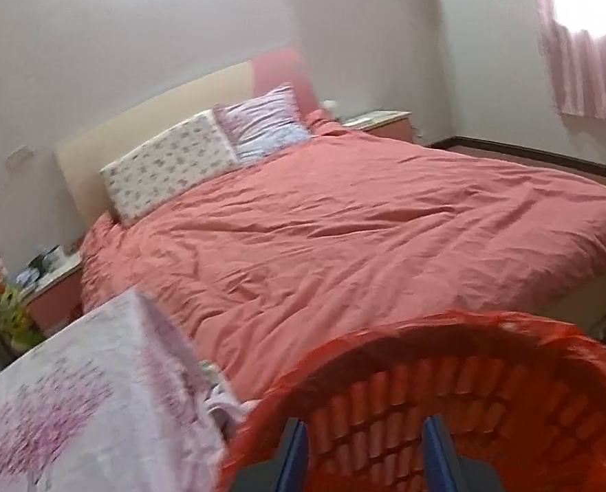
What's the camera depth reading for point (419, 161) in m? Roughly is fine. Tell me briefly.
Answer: It's roughly 1.5 m from the lens.
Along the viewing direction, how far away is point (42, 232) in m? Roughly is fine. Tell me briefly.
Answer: Point (42, 232) sits about 2.1 m away.
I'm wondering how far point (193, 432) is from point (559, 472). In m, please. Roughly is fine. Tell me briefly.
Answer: About 0.3 m.
